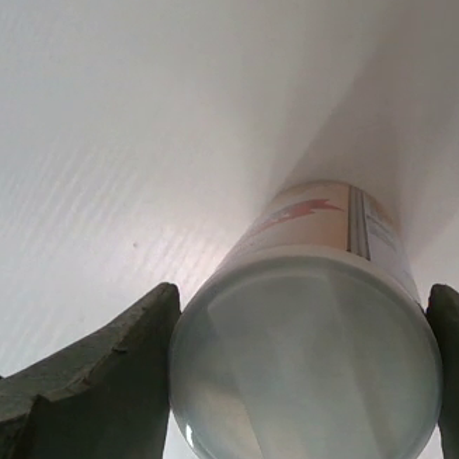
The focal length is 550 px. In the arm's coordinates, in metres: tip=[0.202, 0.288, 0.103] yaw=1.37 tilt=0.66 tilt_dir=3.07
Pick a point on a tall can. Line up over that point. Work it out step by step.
Tall can: at (306, 374)
Going straight down, the gripper lands at: (306, 296)
Error right in the image ≈ 0.004 m
Error up in the image ≈ -0.007 m
Image right, in the arm's axes = (cos(yaw), sin(yaw)) = (cos(1.37), sin(1.37)) = (0.199, 0.980)
Image up, in the arm's axes = (-sin(yaw), cos(yaw)) = (-0.980, 0.199)
Move = error right * image right + error up * image up = 0.004 * (0.199, 0.980) + (-0.007) * (-0.980, 0.199) = (0.008, 0.003) m
Goal = tip + move = (0.202, 0.288) + (0.008, 0.003) = (0.210, 0.291) m
Length of the move = sqrt(0.008^2 + 0.003^2) = 0.009 m
Already lined up (within 0.02 m)? 0.009 < 0.02, so yes
